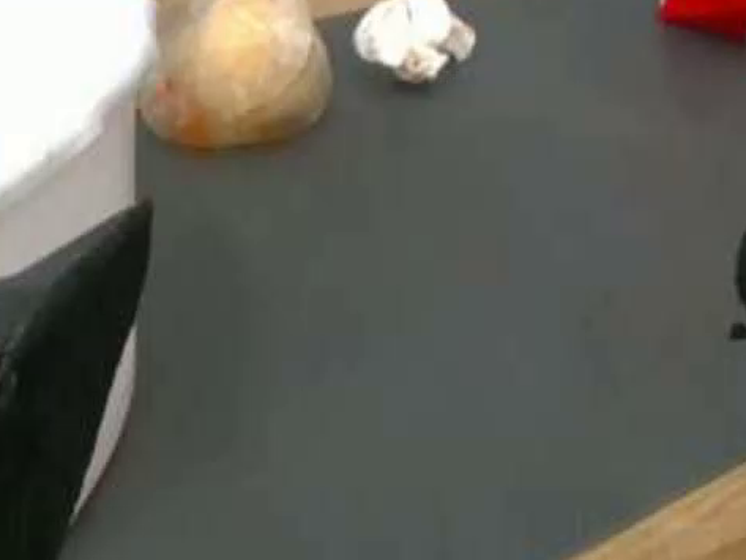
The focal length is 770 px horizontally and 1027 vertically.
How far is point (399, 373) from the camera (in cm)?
25.4
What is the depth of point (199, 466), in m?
0.227
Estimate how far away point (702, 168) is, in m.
0.353
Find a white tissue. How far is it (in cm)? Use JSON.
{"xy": [407, 32], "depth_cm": 43.1}
